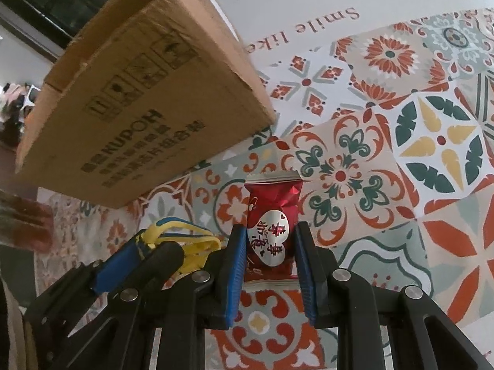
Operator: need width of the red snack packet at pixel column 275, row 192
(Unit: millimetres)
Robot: ~24 millimetres.
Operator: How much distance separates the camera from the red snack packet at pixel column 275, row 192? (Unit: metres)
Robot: ~0.118 metres.
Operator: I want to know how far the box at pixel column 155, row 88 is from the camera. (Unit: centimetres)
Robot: ~13.5 centimetres.
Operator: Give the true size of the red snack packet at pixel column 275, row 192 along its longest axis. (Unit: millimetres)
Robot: ~50 millimetres.
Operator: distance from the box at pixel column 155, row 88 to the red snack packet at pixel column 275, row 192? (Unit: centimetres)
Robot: ~9.9 centimetres.
